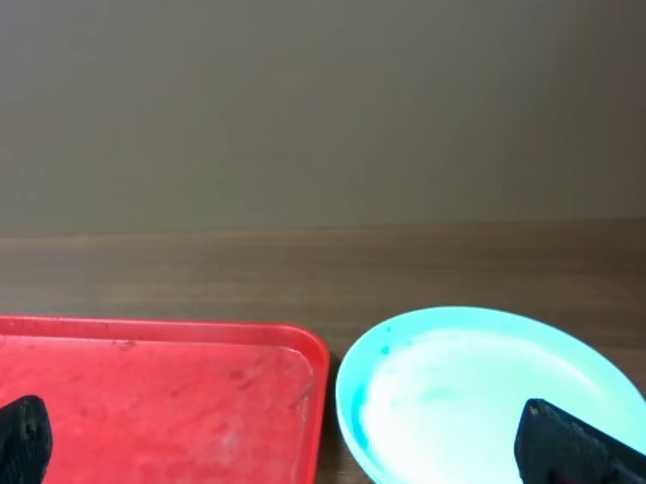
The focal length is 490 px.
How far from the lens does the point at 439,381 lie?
34.5cm

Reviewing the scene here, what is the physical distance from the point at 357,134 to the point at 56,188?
1.286ft

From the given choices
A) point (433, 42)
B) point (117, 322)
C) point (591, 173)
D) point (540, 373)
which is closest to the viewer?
point (540, 373)

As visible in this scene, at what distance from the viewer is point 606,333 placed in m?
0.40

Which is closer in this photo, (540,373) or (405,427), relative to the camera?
(405,427)

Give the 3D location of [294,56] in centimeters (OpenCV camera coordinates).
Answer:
(-3.1, -19.8, 51.6)

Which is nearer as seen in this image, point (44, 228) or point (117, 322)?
point (117, 322)

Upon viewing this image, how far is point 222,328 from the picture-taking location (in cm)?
40.4

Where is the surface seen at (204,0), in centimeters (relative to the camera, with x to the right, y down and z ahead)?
(-12.3, -25.1, 49.5)

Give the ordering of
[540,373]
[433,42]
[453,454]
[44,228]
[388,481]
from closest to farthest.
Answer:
[388,481] → [453,454] → [540,373] → [433,42] → [44,228]

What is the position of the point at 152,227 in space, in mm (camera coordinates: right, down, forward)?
(-225, -20, 624)

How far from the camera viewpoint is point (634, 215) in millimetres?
580

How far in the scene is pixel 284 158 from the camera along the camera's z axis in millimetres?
570

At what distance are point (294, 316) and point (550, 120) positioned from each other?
34.5 centimetres

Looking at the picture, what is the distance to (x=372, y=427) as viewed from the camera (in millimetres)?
312

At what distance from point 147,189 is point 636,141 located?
557 millimetres

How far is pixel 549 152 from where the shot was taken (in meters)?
0.55

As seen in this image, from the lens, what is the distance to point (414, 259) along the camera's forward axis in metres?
0.52

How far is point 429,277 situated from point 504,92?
21.3cm

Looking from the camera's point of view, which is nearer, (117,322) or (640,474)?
(640,474)

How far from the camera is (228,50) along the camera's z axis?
517 mm

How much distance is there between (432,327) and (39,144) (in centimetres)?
51.5

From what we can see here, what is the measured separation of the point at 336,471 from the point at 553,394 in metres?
0.15
